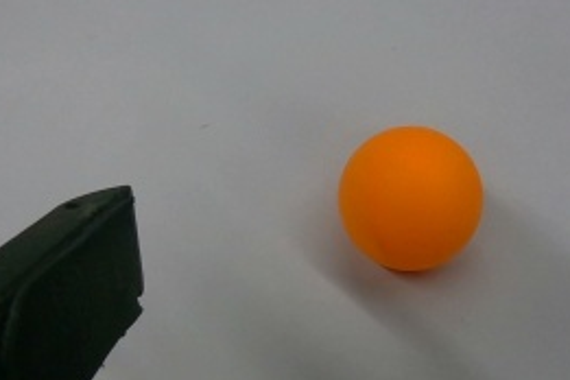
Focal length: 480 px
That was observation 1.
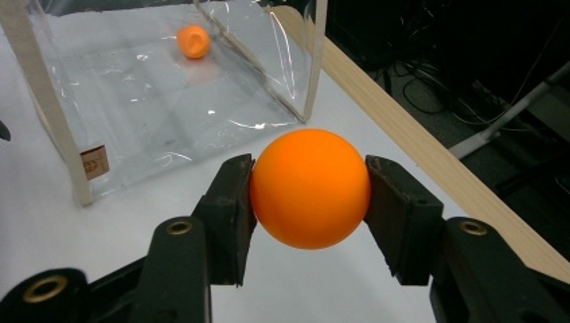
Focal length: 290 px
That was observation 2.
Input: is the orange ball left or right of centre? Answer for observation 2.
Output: left
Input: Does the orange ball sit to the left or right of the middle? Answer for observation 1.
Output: right
